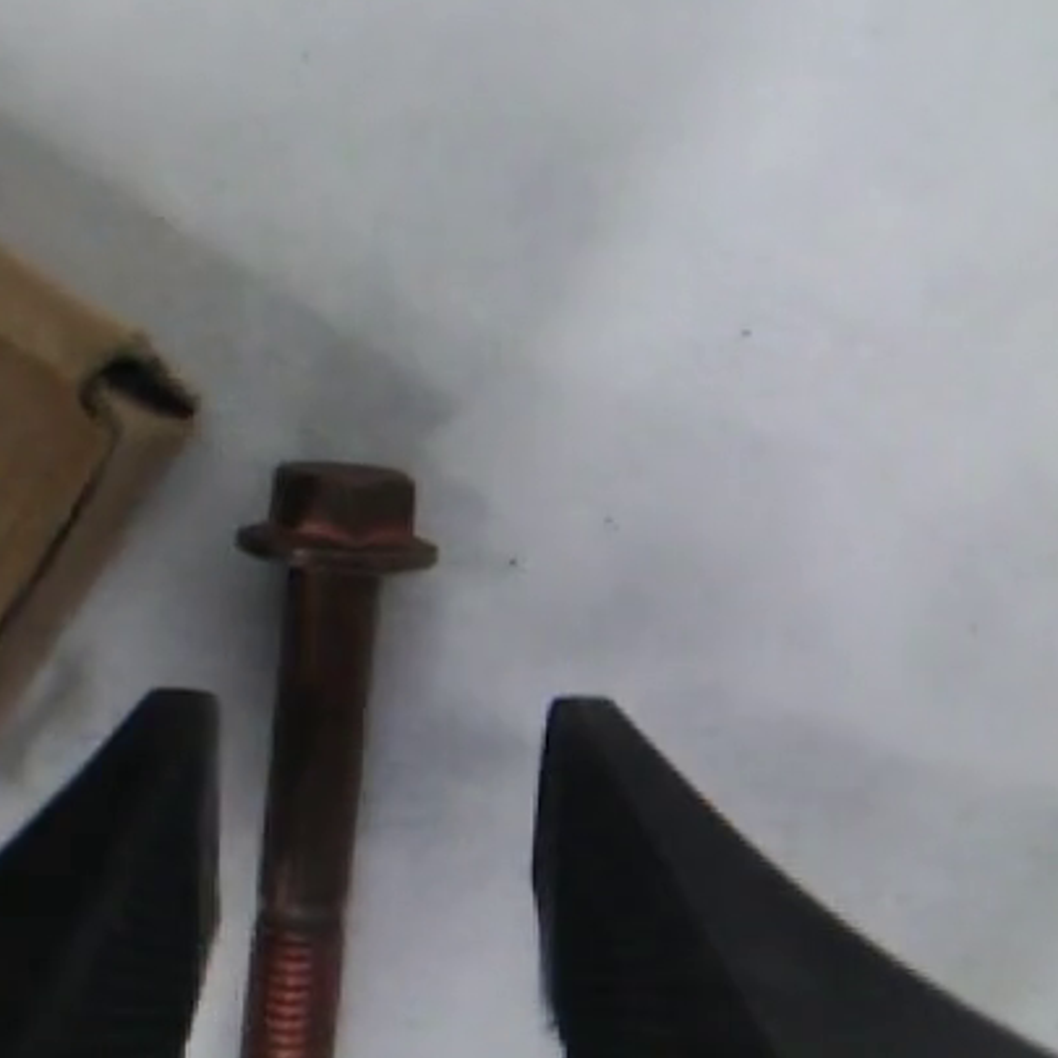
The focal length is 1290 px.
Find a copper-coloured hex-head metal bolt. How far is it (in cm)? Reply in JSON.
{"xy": [317, 761], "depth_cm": 13.2}
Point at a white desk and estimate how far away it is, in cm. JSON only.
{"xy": [782, 265], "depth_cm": 14.0}
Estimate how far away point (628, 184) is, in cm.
14.1
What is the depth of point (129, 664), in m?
0.141
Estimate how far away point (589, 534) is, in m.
0.140
